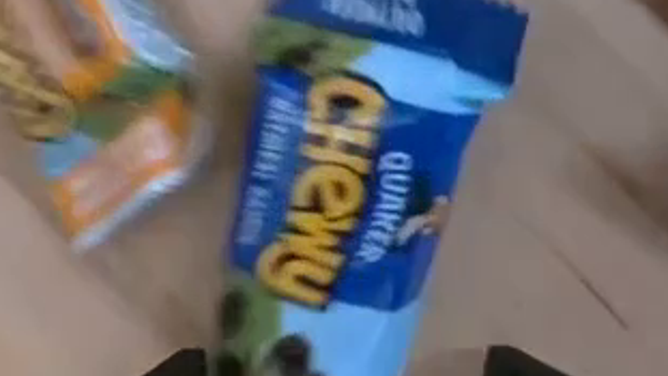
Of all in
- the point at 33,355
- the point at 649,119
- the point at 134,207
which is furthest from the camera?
the point at 33,355

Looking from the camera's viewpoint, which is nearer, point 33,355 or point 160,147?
point 160,147

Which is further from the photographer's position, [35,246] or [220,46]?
[35,246]

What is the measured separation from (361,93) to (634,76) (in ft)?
0.11

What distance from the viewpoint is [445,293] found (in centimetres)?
10.9

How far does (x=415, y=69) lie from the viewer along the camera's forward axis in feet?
0.29

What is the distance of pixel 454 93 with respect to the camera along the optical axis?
0.298 ft

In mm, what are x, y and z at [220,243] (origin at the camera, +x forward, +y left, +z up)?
(120, 20, -10)

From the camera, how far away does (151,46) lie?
0.343 feet

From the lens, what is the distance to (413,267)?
0.10 metres

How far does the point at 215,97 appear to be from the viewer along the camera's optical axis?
0.373ft

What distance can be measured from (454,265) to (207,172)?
43 millimetres

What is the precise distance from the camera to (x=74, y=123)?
11.2 centimetres

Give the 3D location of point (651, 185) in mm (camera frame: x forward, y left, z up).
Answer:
(96, -42, 0)

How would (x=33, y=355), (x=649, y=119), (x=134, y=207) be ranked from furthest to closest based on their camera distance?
(x=33, y=355)
(x=134, y=207)
(x=649, y=119)

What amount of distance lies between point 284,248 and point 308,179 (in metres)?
0.01

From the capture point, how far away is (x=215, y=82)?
0.11 metres

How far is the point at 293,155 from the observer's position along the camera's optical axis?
9.4 cm

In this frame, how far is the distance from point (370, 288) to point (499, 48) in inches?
1.40

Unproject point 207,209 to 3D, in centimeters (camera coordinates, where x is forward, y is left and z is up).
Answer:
(11.9, 2.2, -0.4)

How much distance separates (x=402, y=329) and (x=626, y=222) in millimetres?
34
